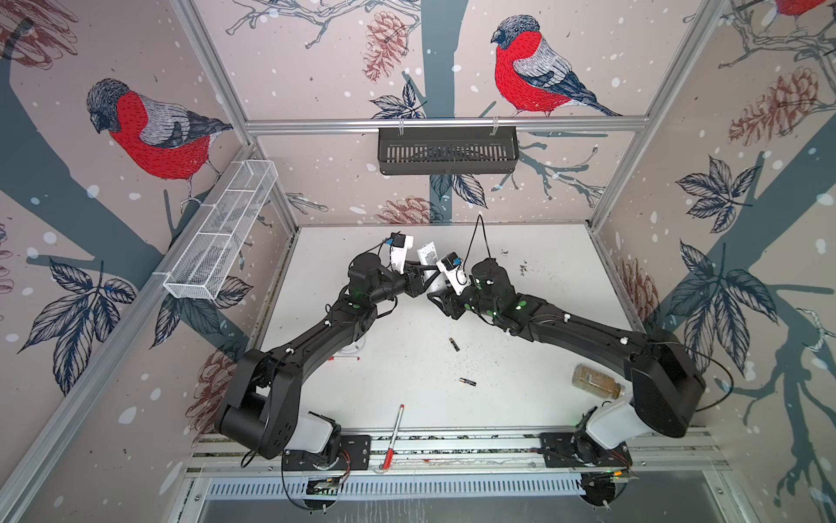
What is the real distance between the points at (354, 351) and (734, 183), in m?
0.992
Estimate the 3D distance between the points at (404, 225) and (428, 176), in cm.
24.9
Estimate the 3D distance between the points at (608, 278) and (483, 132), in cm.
64.9
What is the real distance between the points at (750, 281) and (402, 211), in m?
0.997
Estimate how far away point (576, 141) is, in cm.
103.6
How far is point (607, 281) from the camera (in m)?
1.070
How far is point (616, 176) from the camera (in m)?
1.097
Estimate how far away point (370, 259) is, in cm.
66.9
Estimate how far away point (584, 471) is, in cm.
71.9
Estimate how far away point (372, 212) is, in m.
1.266
